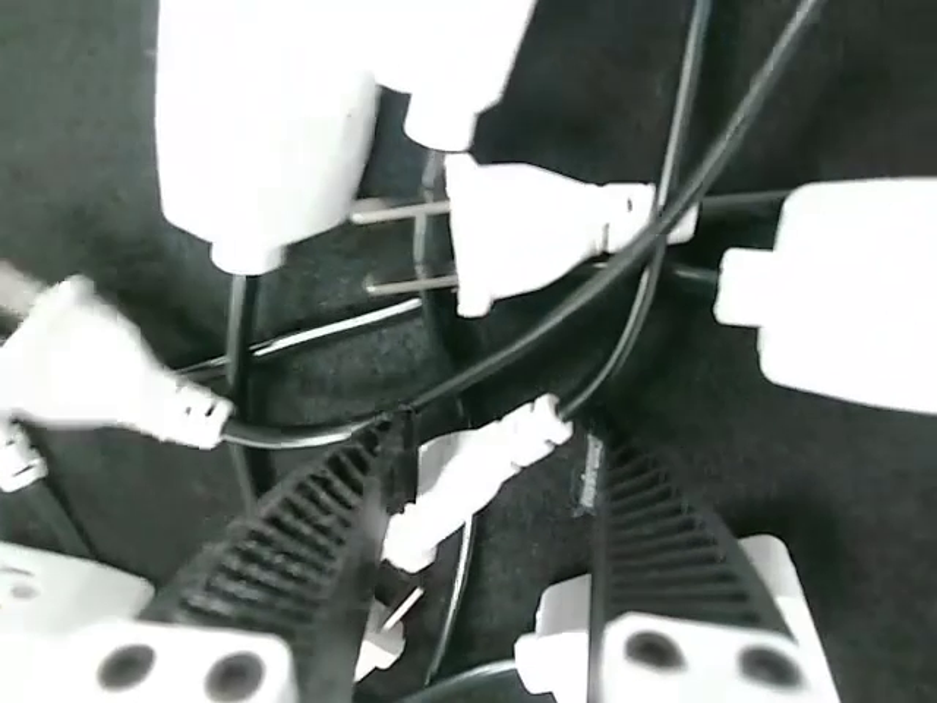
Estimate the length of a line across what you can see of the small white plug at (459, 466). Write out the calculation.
Real size: about 1.6 cm
Edges: (434, 439), (490, 501)
Size in the image = sqrt((490 - 434)^2 + (501 - 439)^2) = 84 px
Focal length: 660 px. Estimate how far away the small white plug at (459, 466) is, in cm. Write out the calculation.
Depth = focal length * real size / size in the image = 660 * 1.6 / 84 = 12.6 cm
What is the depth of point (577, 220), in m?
0.10
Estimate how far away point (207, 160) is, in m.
0.10
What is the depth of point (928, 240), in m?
0.09
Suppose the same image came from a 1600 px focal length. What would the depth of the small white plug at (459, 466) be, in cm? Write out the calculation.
Depth = focal length * real size / size in the image = 1600 * 1.6 / 84 = 30.5 cm
